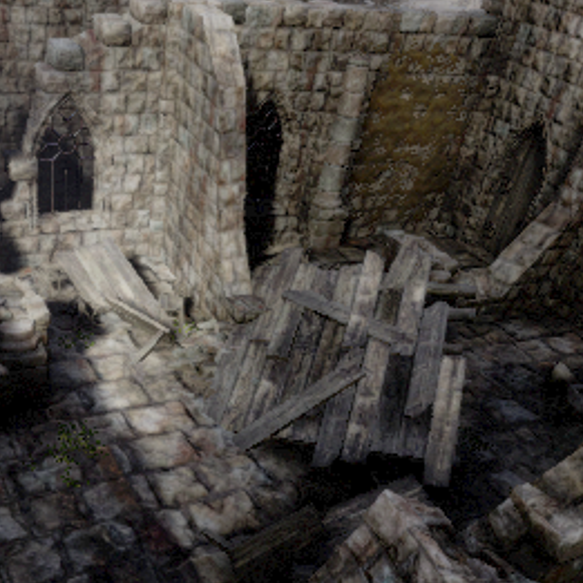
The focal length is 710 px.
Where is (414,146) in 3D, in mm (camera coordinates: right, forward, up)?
(3363, 23107, 3927)

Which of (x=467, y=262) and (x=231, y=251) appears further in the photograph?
(x=467, y=262)

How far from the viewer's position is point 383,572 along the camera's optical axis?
6.58 metres

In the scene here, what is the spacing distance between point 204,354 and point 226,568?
5.94 m

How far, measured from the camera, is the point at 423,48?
849 inches

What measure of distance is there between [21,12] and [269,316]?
10417mm

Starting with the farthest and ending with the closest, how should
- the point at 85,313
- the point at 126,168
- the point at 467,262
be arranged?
the point at 467,262 > the point at 126,168 > the point at 85,313

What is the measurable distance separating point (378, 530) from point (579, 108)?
16.8 meters

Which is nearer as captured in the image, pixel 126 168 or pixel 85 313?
pixel 85 313

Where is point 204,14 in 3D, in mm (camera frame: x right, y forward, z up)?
(-2000, 16698, 5647)

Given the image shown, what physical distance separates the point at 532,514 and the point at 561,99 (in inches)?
638

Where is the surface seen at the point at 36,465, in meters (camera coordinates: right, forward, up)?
(-4.56, 12.00, -3.08)

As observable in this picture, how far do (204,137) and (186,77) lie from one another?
1.59 meters

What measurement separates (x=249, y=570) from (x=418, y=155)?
15585mm

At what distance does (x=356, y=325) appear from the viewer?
15.8m

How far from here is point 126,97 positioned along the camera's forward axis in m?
17.8

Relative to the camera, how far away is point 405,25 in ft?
68.5

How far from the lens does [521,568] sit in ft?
24.3

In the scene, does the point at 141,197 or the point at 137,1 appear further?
the point at 141,197

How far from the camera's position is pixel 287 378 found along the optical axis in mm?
14974

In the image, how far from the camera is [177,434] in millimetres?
13595

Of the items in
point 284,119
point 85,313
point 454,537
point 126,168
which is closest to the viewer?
point 454,537

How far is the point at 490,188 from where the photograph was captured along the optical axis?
23747 millimetres
